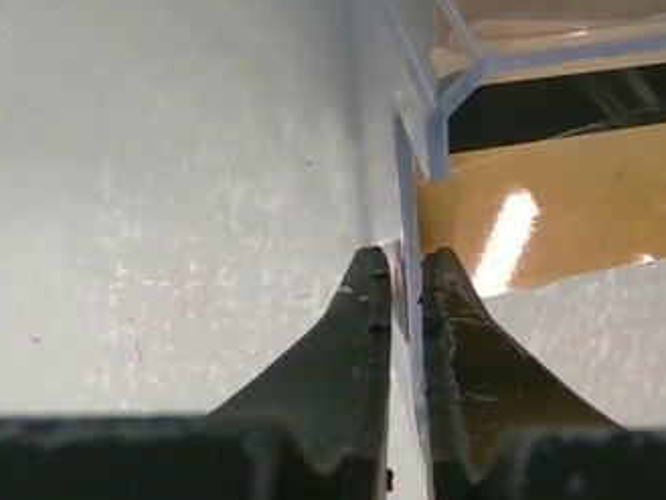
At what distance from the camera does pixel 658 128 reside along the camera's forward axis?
14.9 cm

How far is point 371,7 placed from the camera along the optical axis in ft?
0.457

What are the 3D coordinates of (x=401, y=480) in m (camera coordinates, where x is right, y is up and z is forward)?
(0.019, -0.060, 0.234)

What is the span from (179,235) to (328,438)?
9.7 centimetres

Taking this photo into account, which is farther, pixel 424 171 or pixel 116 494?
pixel 424 171

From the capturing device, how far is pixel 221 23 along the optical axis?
0.452 ft

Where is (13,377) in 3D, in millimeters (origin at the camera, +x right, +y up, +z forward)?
(-63, -25, 183)

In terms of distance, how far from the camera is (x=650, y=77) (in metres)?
0.142

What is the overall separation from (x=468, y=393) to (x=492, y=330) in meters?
0.021

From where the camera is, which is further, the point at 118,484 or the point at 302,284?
the point at 302,284

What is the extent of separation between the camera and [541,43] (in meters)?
0.139

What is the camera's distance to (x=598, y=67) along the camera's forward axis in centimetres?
14.0

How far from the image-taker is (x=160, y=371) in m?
0.190

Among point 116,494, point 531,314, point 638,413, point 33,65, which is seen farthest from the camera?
point 638,413

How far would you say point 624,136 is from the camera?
14.9cm

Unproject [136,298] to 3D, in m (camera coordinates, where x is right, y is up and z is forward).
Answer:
(-0.037, -0.009, 0.175)

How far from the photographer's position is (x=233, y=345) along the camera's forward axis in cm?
18.9

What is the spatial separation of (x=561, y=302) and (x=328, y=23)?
94 mm

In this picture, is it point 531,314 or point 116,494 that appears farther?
point 531,314

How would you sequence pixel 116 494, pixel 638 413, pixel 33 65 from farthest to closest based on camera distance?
1. pixel 638 413
2. pixel 33 65
3. pixel 116 494

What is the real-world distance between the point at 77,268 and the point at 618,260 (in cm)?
10.5

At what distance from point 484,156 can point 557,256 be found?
0.111 ft

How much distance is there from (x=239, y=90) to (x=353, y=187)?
0.031m
